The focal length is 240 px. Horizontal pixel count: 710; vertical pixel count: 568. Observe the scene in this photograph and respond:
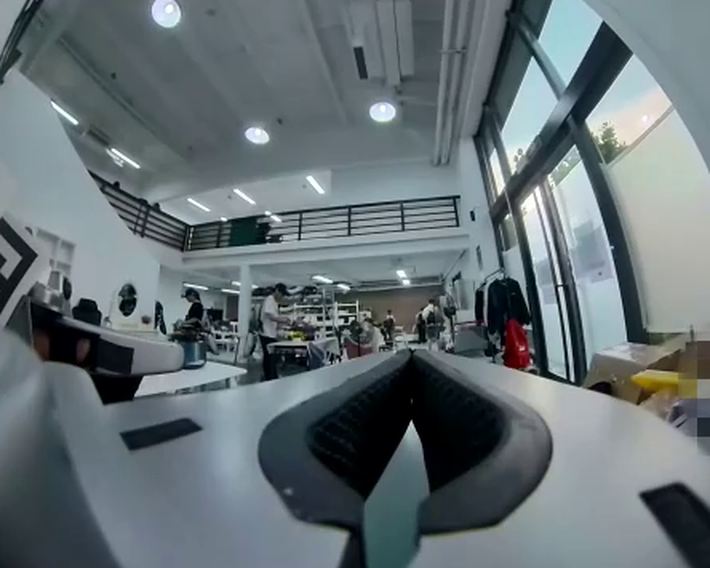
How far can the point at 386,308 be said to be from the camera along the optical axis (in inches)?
274.06

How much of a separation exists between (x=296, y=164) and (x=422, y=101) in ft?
11.722

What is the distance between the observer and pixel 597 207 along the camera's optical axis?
3.931ft

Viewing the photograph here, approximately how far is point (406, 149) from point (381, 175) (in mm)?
912

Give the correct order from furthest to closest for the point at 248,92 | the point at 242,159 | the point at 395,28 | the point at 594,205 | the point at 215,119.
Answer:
1. the point at 242,159
2. the point at 215,119
3. the point at 248,92
4. the point at 395,28
5. the point at 594,205

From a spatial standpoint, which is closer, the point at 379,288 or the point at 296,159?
the point at 296,159

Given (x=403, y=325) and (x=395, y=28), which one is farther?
(x=403, y=325)

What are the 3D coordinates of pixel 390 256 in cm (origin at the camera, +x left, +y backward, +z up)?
(-81.7, -553.9, 61.8)

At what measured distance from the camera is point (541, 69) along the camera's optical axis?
129.1 centimetres

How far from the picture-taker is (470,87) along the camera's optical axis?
2.766 metres

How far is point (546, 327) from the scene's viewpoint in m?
2.334

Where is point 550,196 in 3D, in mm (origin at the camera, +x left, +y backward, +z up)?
(-1973, -1827, 840)

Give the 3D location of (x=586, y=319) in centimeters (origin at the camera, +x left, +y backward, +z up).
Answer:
(-199.7, -157.2, -42.5)

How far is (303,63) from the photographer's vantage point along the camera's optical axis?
366.9 centimetres

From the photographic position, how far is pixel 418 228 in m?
5.123

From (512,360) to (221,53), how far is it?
7.097m

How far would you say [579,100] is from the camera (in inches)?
38.62

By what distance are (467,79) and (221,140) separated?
258.11 inches

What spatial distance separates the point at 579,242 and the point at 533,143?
1.187 m

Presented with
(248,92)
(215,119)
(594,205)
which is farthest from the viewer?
(215,119)

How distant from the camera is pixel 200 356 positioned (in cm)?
184.0

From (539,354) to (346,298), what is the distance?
17.524 ft

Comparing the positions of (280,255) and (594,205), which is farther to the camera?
(280,255)
